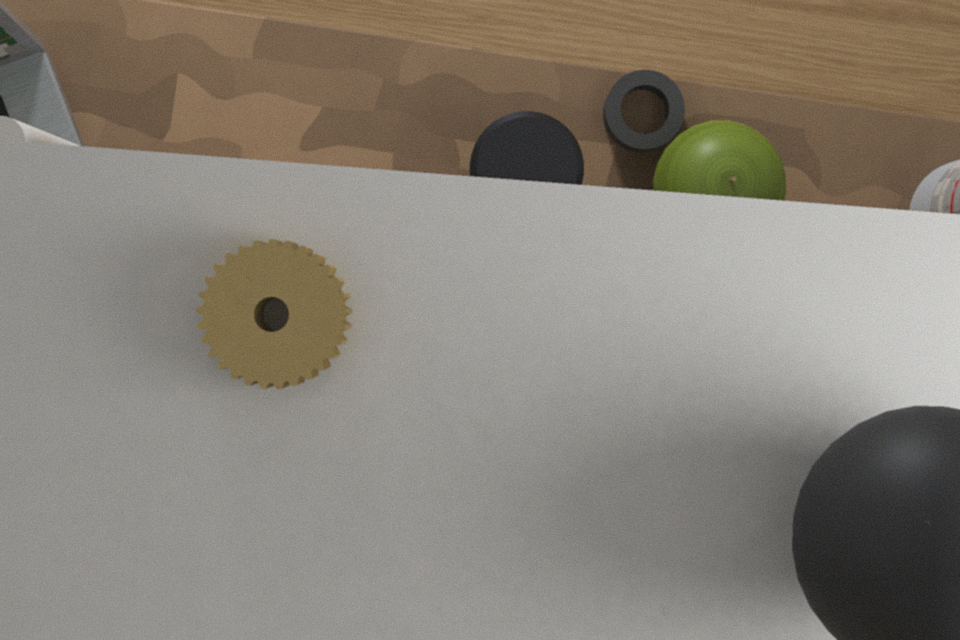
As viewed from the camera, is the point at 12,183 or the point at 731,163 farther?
the point at 731,163

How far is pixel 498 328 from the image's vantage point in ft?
1.137

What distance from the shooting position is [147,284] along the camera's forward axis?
0.347 metres

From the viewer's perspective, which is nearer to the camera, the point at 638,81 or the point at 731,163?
the point at 731,163

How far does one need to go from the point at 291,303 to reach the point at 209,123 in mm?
555

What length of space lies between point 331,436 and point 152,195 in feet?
0.266

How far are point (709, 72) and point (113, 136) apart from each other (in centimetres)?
109.5

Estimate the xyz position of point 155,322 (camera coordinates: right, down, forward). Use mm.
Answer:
(-88, 1, 347)

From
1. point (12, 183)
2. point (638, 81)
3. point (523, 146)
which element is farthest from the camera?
point (638, 81)

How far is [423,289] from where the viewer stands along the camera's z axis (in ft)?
1.137

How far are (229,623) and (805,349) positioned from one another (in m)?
0.173

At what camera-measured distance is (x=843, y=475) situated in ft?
0.985

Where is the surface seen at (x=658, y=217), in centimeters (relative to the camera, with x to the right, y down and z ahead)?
(4.8, -2.8, 34.6)

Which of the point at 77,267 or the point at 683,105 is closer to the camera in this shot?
the point at 77,267

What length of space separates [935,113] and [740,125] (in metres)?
1.089

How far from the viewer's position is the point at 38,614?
1.141 ft

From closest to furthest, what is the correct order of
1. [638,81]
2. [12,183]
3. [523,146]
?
[12,183] → [523,146] → [638,81]

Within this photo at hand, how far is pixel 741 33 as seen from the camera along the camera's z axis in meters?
1.770

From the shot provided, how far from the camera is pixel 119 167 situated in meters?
0.347

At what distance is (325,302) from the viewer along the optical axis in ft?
1.091

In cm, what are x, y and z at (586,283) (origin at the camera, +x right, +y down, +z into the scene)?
(2.9, -1.0, 34.6)

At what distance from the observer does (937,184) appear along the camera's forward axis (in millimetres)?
813

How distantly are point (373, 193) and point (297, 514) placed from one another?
8.9 cm
